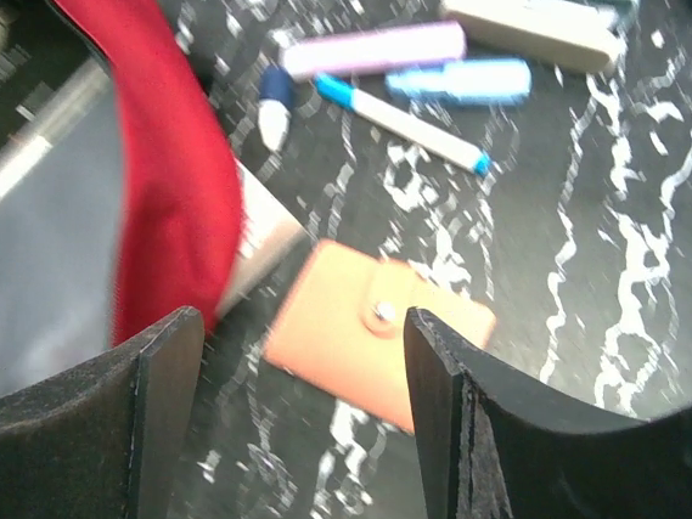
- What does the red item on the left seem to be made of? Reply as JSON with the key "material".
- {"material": "fabric"}
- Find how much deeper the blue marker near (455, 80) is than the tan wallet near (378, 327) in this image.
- 4.2cm.
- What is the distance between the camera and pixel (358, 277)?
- 29.2cm.
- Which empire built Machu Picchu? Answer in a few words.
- The Inca Empire
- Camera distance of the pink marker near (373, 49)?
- 33.4cm.
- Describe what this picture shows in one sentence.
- Two dark gripper fingers reach over a black, white-veined surface holding an orange wallet-like item, several pens and markers, and something red at the left.
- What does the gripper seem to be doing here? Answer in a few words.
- Reaching for an item on the table
